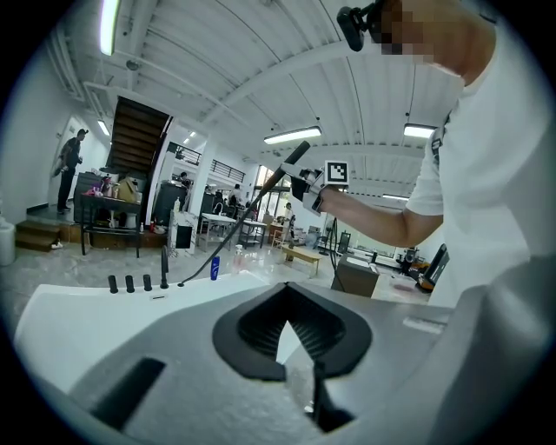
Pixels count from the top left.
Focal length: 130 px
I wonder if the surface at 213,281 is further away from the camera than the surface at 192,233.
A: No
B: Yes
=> A
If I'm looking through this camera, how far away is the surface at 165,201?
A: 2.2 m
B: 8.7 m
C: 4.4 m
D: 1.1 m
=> A
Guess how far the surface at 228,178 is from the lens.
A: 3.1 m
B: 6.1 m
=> B
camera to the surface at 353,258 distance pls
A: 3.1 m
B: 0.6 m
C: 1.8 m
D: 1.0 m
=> C
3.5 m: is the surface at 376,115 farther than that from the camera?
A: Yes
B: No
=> B
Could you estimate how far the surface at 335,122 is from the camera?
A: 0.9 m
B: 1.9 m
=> B
